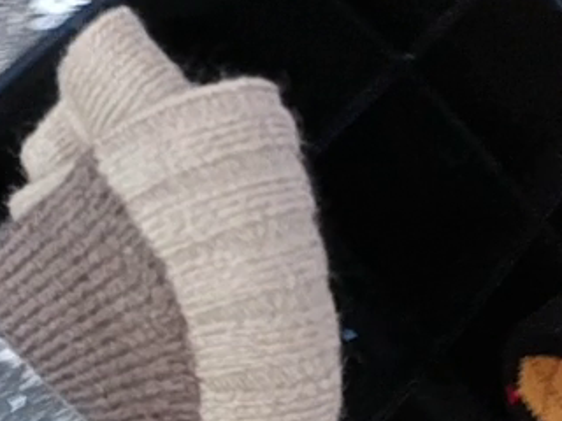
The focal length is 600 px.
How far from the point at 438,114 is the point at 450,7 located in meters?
0.051

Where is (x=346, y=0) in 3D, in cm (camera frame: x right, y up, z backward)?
(3.0, 9.2, -25.5)

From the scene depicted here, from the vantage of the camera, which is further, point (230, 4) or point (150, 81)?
point (230, 4)

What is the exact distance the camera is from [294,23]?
0.811 ft

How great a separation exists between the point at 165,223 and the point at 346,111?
0.189 m

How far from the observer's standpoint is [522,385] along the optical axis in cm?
23.6

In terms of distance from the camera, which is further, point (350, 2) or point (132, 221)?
point (350, 2)

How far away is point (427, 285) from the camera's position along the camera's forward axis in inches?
10.24

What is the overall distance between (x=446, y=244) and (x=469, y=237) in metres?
0.011

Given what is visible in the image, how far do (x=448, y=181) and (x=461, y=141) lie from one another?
1.8cm

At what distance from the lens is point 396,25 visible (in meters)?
0.260

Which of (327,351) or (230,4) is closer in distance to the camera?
(327,351)

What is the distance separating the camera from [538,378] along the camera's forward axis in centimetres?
23.6

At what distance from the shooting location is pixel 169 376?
0.196 ft

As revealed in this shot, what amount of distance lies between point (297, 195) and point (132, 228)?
17 mm

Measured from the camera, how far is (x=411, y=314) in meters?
0.260

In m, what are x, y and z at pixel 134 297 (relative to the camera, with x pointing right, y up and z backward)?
(-0.015, -0.009, -0.060)

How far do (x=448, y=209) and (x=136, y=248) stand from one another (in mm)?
217

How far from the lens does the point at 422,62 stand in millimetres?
261

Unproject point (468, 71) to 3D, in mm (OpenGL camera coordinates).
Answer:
(85, 64, -260)

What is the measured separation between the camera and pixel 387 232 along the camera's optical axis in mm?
262
